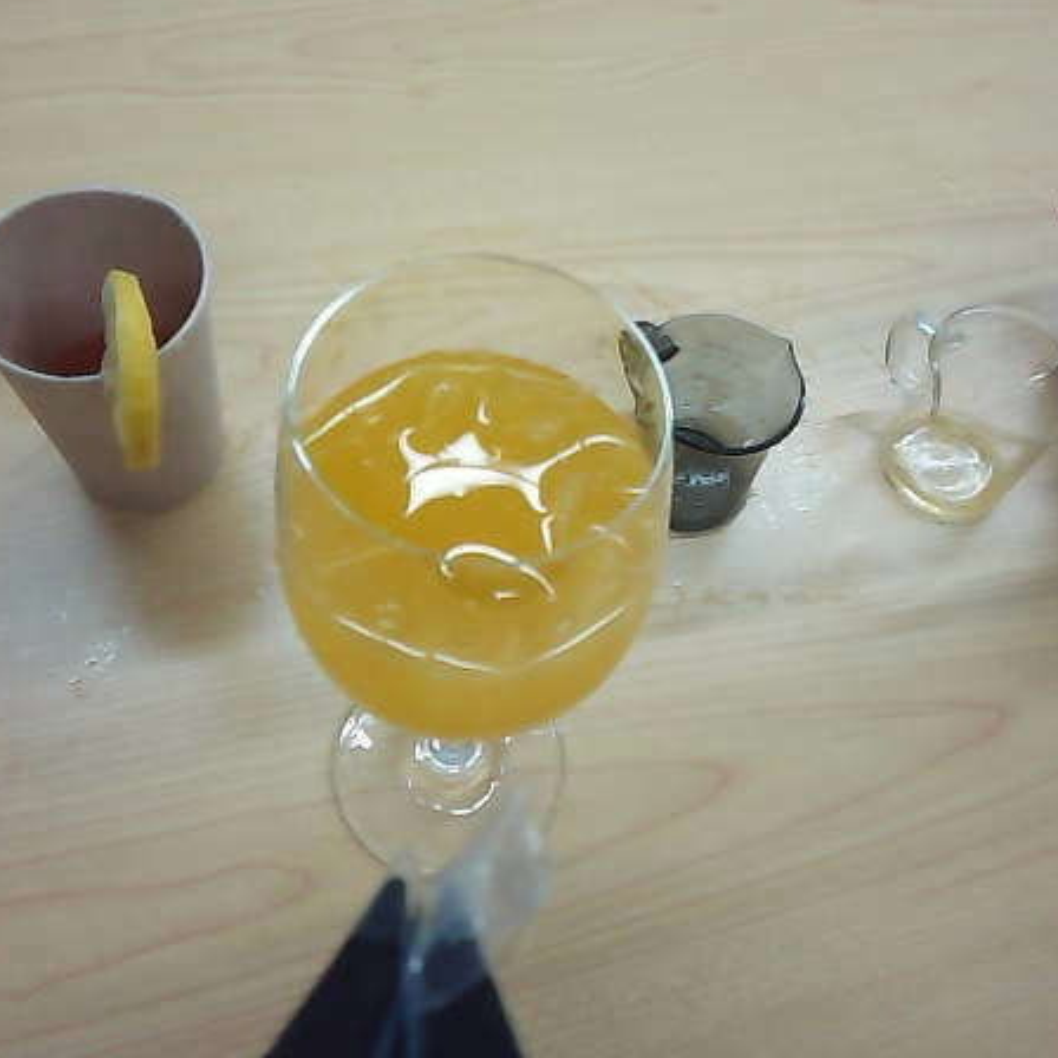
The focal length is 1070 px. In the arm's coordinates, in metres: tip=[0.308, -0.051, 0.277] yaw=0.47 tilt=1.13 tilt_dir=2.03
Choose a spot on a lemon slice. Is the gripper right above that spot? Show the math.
Lemon slice: pixel (131, 362)
Where the gripper would land: below the picture
Gap right in the picture ≈ -0.088 m
Gap up in the picture ≈ 0.159 m
Picture right, in the arm's axes = (cos(yaw), sin(yaw)) = (cos(0.47), sin(0.47)) = (0.892, 0.453)
Picture up, in the arm's axes = (-sin(yaw), cos(yaw)) = (-0.453, 0.892)
Move = gap right * picture right + gap up * picture up = -0.088 * (0.892, 0.453) + 0.159 * (-0.453, 0.892) = (-0.151, 0.102) m
Goal = tip + move = (0.308, -0.051) + (-0.151, 0.102) = (0.157, 0.051) m
Length of the move = sqrt((-0.151)^2 + 0.102^2) = 0.182 m
Lined up (within 0.02 m)? 0.182 >= 0.02, so no
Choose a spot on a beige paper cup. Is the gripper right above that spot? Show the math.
Beige paper cup: pixel (31, 277)
Where the gripper would land: below the picture
Gap right in the picture ≈ -0.146 m
Gap up in the picture ≈ 0.230 m
Picture right, in the arm's axes = (cos(yaw), sin(yaw)) = (cos(0.47), sin(0.47)) = (0.892, 0.453)
Picture up, in the arm's axes = (-sin(yaw), cos(yaw)) = (-0.453, 0.892)
Move = gap right * picture right + gap up * picture up = -0.146 * (0.892, 0.453) + 0.230 * (-0.453, 0.892) = (-0.234, 0.139) m
Goal = tip + move = (0.308, -0.051) + (-0.234, 0.139) = (0.074, 0.088) m
Length of the move = sqrt((-0.234)^2 + 0.139^2) = 0.272 m
Lined up (within 0.02 m)? 0.272 >= 0.02, so no
